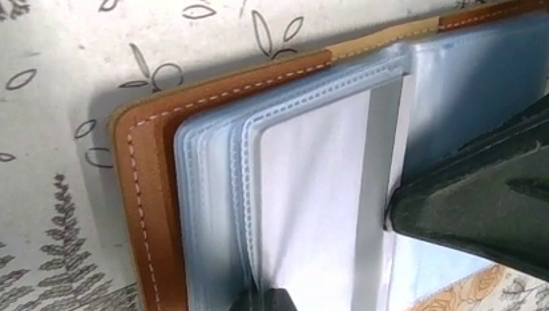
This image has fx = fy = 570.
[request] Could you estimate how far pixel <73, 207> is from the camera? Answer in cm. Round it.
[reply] 12 centimetres
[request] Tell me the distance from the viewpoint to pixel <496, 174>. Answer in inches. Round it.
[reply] 6 inches
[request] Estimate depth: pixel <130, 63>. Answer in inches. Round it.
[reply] 5 inches
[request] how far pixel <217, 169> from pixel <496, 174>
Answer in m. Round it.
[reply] 0.08 metres
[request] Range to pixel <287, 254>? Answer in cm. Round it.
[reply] 15 centimetres
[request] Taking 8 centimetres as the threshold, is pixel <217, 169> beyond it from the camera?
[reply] Yes
